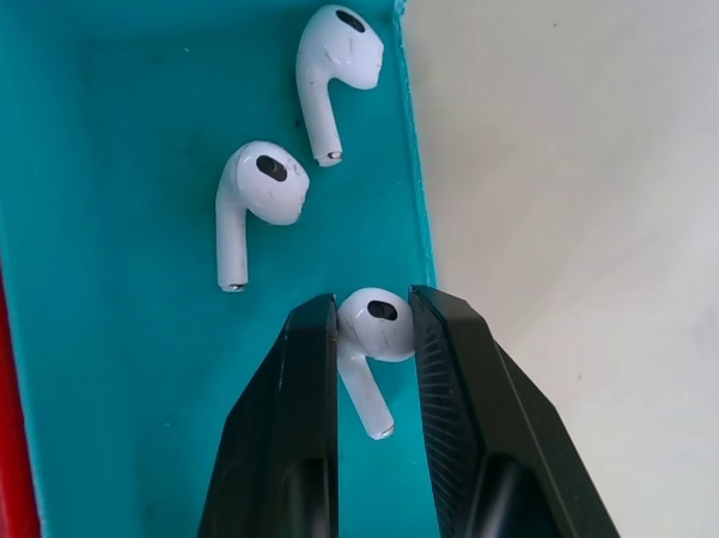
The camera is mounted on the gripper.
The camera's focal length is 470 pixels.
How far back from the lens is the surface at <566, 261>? 12.1 cm
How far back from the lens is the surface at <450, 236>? 11.6 cm
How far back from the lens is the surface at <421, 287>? 9.9 cm
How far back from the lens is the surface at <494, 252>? 11.9 cm
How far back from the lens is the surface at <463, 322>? 7.6 cm
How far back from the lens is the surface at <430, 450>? 8.5 cm
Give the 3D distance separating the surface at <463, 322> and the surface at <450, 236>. 4.4 cm
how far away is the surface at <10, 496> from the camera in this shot 9.0 cm
